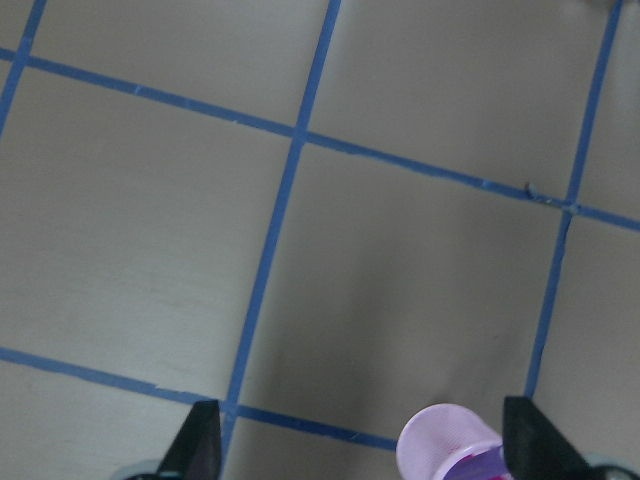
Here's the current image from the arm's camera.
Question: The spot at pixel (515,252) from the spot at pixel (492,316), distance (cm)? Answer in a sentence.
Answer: From the spot at pixel (515,252) to the spot at pixel (492,316) it is 6 cm.

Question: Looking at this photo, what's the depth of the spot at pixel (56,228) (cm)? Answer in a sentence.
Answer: The spot at pixel (56,228) appears at a camera distance of 38 cm.

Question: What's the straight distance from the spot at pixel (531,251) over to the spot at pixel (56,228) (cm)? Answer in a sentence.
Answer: The distance of the spot at pixel (531,251) from the spot at pixel (56,228) is about 40 cm.

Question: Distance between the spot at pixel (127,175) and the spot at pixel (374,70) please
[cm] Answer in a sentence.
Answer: As the crow flies, the spot at pixel (127,175) to the spot at pixel (374,70) is 23 cm.

